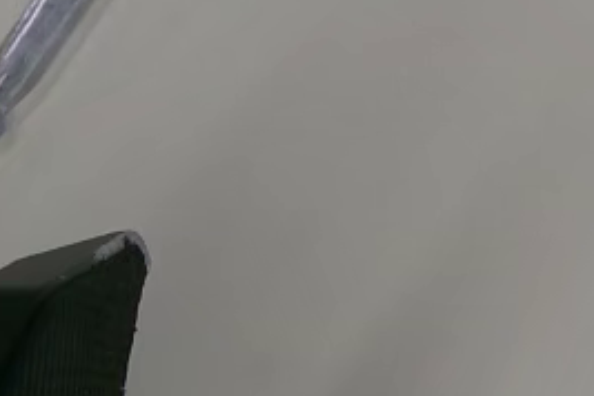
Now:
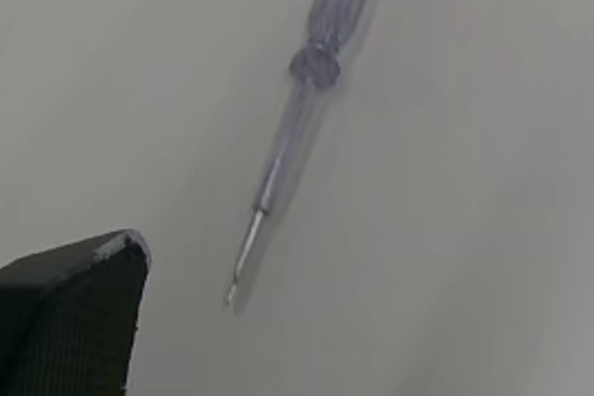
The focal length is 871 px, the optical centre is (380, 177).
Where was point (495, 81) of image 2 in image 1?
[169, 157]
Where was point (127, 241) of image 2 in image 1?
on the gripper
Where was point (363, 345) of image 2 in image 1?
out of view
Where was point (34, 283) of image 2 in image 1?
on the gripper
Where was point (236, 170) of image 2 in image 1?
out of view
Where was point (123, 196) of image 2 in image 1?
out of view
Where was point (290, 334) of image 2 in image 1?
out of view
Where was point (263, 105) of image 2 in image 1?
out of view
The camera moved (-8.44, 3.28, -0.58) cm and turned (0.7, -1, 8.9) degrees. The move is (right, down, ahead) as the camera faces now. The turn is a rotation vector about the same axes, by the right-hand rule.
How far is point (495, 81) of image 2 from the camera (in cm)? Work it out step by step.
Match in image 1: (169, 157)
Lens distortion: small
Corrected for the turn = (169, 157) rotated by (-0.7, 1, -8.9) degrees = (185, 199)
Shift in x = 185 − 495 = -310 px
Pixels from centre = 185 − 380 = -195 px
Depth = (focal length × move right − pixels from centre × move ahead) ÷ shift = (871 × (-8.44) − (-195) × (-0.58)) ÷ (-310) = (-7351.24 − 113.1) ÷ (-310) = -7464.34 ÷ (-310) = 24.1 cm
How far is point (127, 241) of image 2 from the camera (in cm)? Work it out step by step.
Match in image 1: it moves with the camera, so can't triangulate
Depth ≈ 9.9 cm
